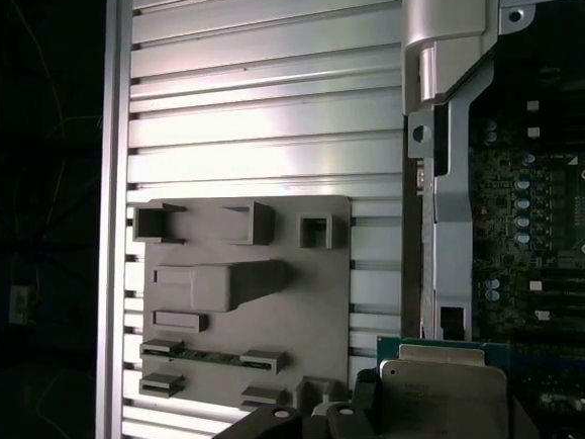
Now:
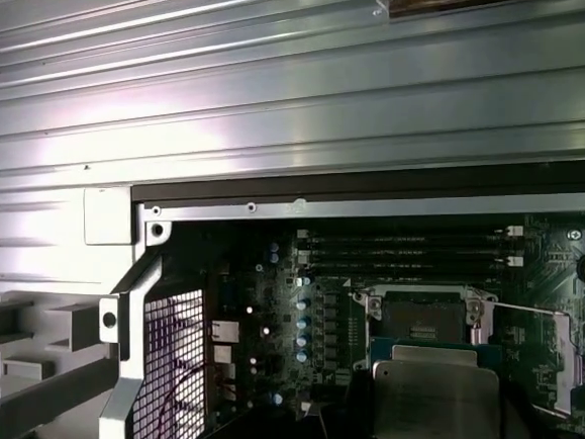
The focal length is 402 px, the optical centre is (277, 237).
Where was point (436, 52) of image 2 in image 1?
out of view
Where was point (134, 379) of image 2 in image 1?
[460, 193]
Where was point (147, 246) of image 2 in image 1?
[499, 35]
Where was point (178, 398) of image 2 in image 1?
hidden
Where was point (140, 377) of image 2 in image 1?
[465, 190]
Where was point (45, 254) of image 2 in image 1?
[198, 158]
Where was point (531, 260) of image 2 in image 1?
out of view
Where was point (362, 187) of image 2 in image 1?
out of view
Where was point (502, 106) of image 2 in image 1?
out of view
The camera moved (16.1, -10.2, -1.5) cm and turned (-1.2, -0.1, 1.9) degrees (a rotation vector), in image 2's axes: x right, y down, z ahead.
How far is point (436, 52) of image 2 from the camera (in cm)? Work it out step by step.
In image 1: out of view, so can't triangulate
Estimated depth ≈ 29.7 cm
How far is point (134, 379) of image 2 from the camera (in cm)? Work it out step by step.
In image 1: (460, 193)
Lens distortion: small
Without the rotation = (460, 193) rotated by (1.2, 0.1, -1.9) degrees = (460, 178)
Shift in x = 460 − 134 = 326 px
Pixels from centre = 460 − 277 = 183 px
Depth = (focal length × move right − pixels from centre × move ahead) ÷ shift = (402 × 16.1 − 183 × (-1.5)) ÷ 326 = (6472.2 − (-274.5)) ÷ 326 = 6746.7 ÷ 326 = 20.7 cm
